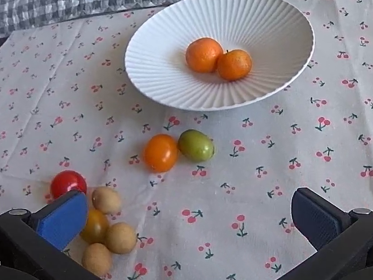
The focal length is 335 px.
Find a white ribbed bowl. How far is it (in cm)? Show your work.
Location: (154, 67)
Edge pixels: (124, 62), (315, 39)
Span in the image = √((315 − 124)² + (62 − 39)²) = 192 px
Real span ≈ 21.2 cm
Depth = focal length × real span ÷ span in the image = 335 × 21.2 ÷ 192 = 37.0 cm
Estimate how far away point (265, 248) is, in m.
0.243
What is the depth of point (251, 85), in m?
0.334
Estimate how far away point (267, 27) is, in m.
0.392
